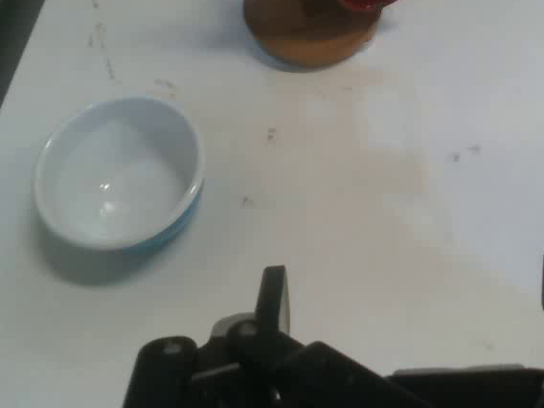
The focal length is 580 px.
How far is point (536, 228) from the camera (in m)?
0.508
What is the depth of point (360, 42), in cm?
59.9
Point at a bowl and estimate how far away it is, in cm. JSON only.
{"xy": [120, 173], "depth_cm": 54.5}
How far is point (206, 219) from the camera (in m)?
0.537
